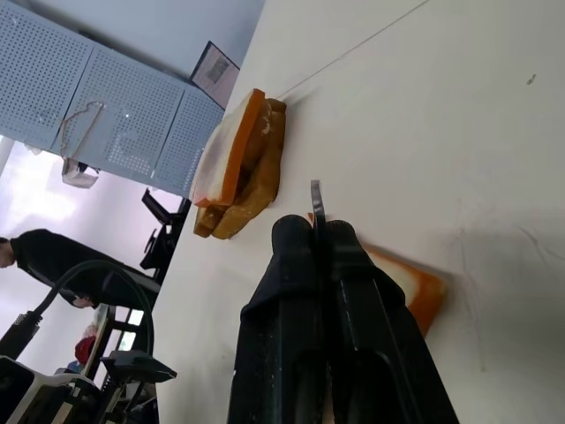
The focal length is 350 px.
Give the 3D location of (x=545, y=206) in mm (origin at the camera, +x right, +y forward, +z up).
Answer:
(80, 103, 2)

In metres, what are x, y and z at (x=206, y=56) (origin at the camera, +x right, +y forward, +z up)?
(-0.213, 1.007, 0.457)

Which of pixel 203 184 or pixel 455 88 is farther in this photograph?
pixel 203 184

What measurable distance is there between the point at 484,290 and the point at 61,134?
5.463 feet

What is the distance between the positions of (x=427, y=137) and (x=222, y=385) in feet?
0.756

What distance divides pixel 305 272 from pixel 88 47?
170.5cm

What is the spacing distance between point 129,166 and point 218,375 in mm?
1416

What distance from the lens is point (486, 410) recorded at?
9.9 centimetres

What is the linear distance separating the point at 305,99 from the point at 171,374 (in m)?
0.248

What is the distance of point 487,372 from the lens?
10.2 centimetres

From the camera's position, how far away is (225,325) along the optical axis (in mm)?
303

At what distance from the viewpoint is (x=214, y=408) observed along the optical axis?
0.870 feet

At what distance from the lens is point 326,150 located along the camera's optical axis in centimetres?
24.6

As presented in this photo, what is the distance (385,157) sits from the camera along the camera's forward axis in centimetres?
18.1

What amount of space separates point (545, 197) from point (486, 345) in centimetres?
4.9

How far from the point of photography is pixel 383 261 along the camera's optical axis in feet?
0.462

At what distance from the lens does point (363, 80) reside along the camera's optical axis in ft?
0.756

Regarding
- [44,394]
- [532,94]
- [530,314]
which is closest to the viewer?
[530,314]

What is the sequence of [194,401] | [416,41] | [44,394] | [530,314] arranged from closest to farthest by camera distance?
[530,314]
[416,41]
[44,394]
[194,401]

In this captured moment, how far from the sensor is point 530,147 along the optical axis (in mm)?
114

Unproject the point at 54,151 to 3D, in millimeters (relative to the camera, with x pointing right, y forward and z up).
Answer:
(-934, 1421, 252)

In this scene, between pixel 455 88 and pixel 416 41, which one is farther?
pixel 416 41

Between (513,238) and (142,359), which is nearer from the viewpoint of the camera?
(513,238)
